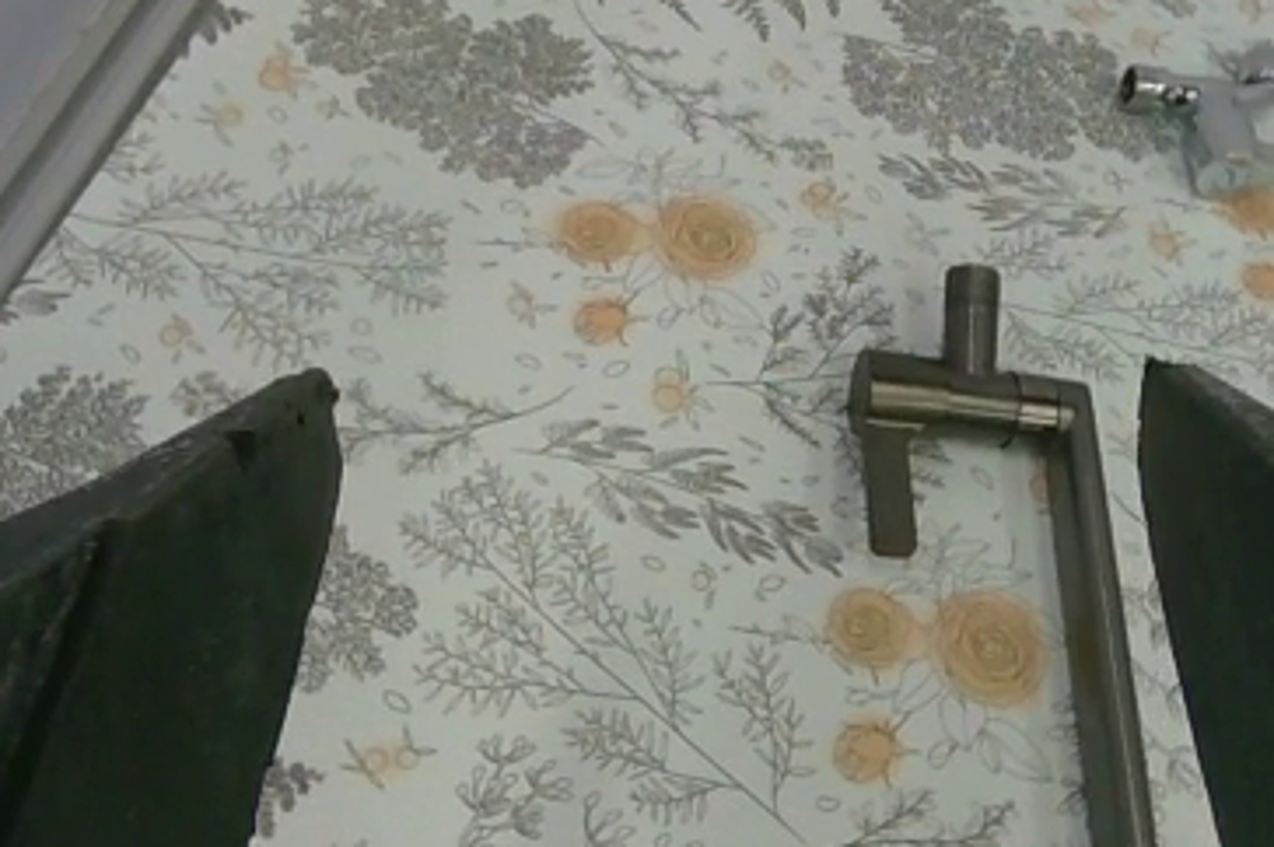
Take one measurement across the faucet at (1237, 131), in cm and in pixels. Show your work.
Real size ≈ 5.0 cm
Edge pixels: (1228, 78), (1248, 188)
Size in the image = √((1248 - 1228)² + (188 - 78)²) = 112 px
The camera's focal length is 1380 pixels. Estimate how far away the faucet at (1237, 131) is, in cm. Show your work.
Distance from the camera = focal length × real size / size in the image = 1380 × 5.0 / 112 = 61.6 cm
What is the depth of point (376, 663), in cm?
41.2
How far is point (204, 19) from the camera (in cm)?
54.2
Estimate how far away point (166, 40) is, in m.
0.546
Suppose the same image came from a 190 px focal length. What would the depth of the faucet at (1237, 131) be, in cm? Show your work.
Distance from the camera = focal length × real size / size in the image = 190 × 5.0 / 112 = 8.5 cm
